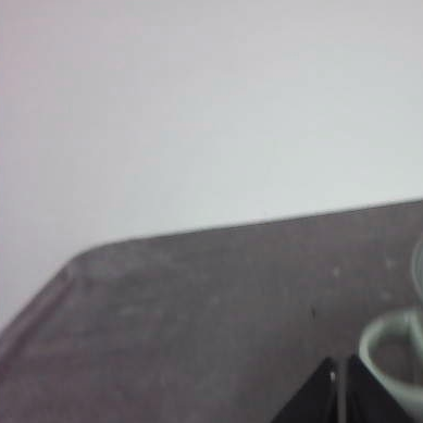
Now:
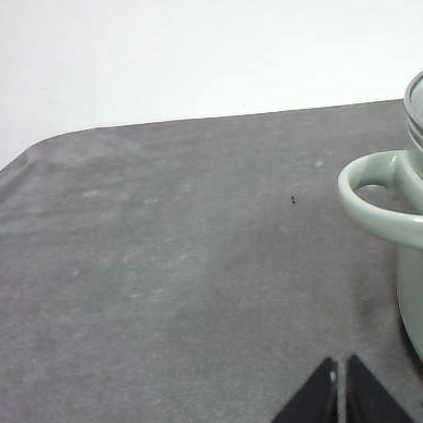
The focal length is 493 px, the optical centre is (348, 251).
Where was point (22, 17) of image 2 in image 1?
[67, 146]
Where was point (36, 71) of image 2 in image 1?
[78, 191]
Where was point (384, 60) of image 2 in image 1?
[392, 169]
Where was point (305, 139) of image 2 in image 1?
[322, 247]
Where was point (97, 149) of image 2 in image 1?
[131, 260]
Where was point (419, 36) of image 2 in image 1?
out of view
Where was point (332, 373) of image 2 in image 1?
on the gripper
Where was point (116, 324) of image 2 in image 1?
out of view
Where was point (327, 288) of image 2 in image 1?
hidden
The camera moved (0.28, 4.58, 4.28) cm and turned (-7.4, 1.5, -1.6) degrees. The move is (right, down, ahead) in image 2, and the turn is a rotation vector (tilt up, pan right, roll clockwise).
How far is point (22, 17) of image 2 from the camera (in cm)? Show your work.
Match in image 1: (67, 146)
Lens distortion: small
Without the rotation = (67, 146) rotated by (7.4, -1.5, 1.6) degrees = (42, 66)
Disparity in y = 66 - 17 = 49 px
Pixels from centre = 66 - 251 = -185 px
Depth = (focal length * move down - pixels from centre * move ahead) / disparity = (493 * 4.58 - (-185) * 4.28) / 49 = (2257.94 - (-791.8)) / 49 = 3049.74 / 49 = 62.2 cm
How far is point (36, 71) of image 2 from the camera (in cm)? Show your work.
Match in image 1: (78, 191)
Lens distortion: small
Without the rotation = (78, 191) rotated by (7.4, -1.5, 1.6) degrees = (56, 115)
Disparity in y = 115 - 71 = 44 px
Pixels from centre = 115 - 251 = -136 px
Depth = (focal length * move down - pixels from centre * move ahead) / disparity = (493 * 4.58 - (-136) * 4.28) / 44 = (2257.94 - (-582.08)) / 44 = 2840.02 / 44 = 64.5 cm
